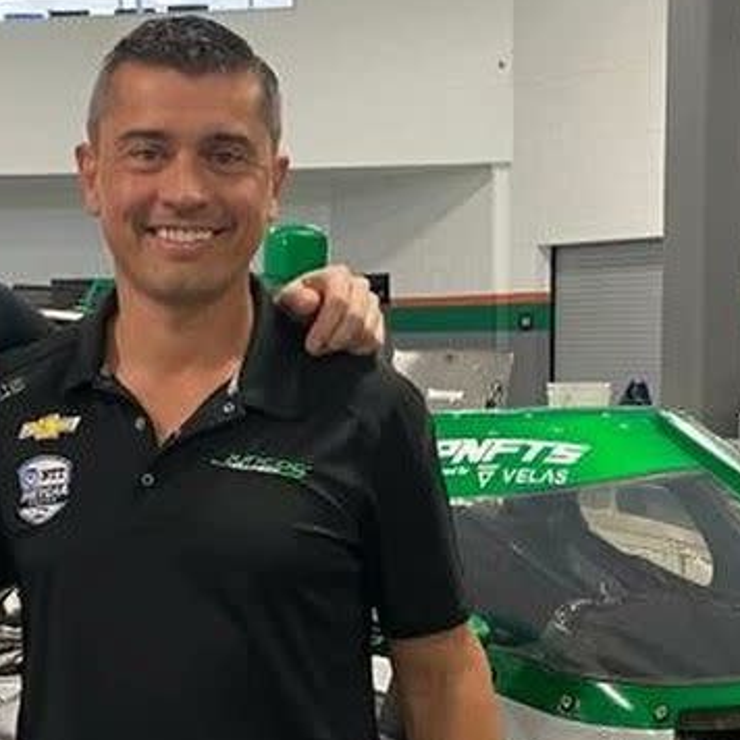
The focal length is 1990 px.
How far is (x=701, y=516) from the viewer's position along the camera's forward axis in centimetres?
310

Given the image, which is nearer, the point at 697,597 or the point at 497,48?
the point at 697,597

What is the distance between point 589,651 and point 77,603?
1159mm

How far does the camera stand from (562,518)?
3118mm

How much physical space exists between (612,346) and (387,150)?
2558 millimetres

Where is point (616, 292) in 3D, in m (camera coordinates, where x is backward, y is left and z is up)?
(-15.63, -1.91, 0.60)

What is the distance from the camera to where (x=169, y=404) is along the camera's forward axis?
1935 millimetres

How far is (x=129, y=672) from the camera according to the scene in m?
1.85

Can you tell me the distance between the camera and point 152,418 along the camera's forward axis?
193 cm

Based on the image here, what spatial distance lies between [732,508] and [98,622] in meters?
1.48

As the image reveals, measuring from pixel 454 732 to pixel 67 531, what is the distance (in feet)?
1.44

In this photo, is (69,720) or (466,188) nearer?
(69,720)

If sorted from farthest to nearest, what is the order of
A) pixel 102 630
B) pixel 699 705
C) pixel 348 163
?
pixel 348 163 > pixel 699 705 > pixel 102 630

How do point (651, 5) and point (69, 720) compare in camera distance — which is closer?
point (69, 720)

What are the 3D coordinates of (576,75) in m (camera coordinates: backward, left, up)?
(-15.66, -1.59, 2.26)

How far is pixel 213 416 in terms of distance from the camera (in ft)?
6.21

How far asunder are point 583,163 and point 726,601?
1291 cm

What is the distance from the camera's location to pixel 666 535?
3089mm

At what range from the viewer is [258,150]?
197 cm

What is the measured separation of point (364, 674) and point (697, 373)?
21.1 feet

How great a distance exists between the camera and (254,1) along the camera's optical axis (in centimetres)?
1742

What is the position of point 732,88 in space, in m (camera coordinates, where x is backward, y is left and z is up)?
(-8.27, -1.47, 1.14)

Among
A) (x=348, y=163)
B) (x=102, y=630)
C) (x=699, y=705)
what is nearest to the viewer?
(x=102, y=630)
